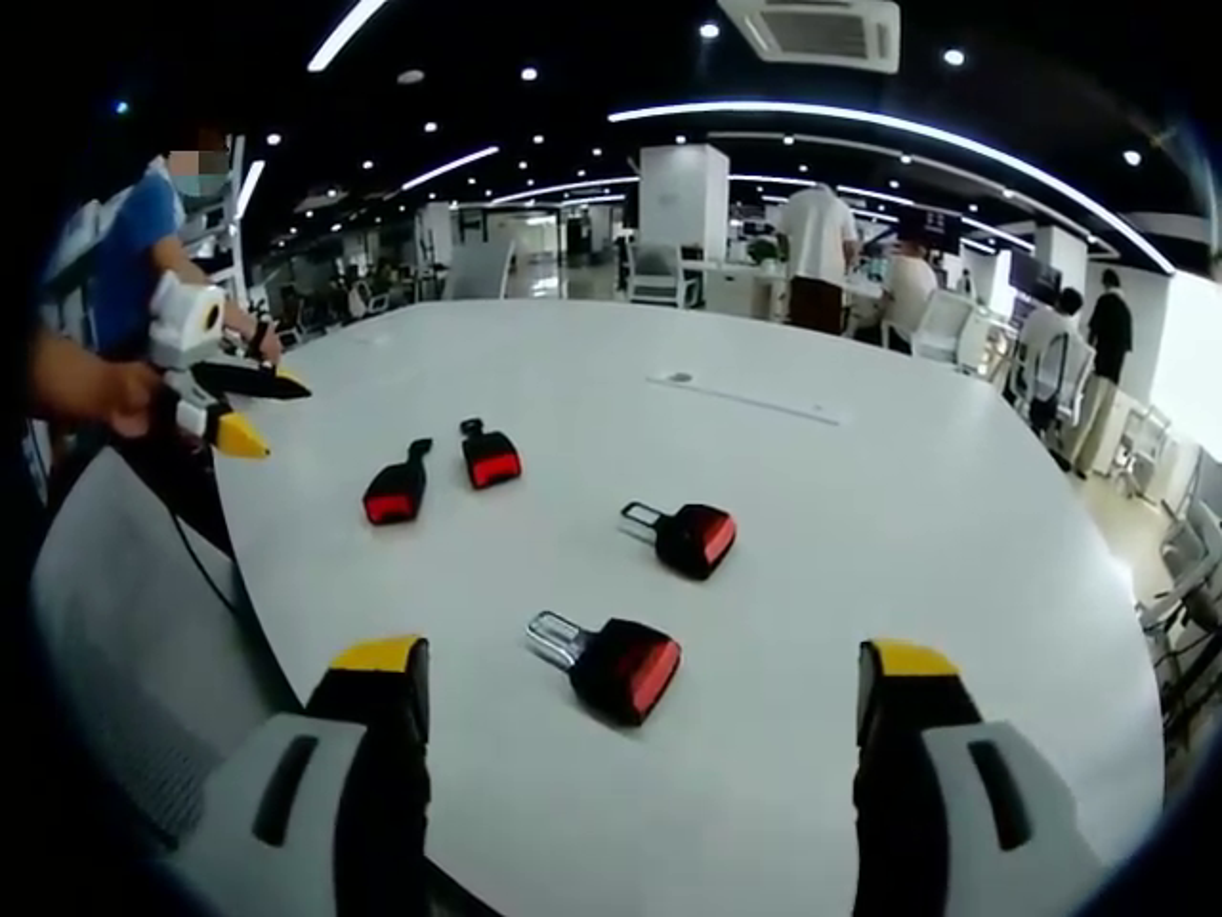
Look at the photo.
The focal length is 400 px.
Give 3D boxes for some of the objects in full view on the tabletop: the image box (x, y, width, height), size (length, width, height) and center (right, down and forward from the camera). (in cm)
black red seat belt buckle: [527, 611, 155, 115], [9.4, 4.7, 2.9], [-1.5, 10.9, 20.1] cm
black red seat belt buckle: [621, 502, 116, 79], [9.2, 4.6, 2.8], [4.2, 5.4, 29.0] cm

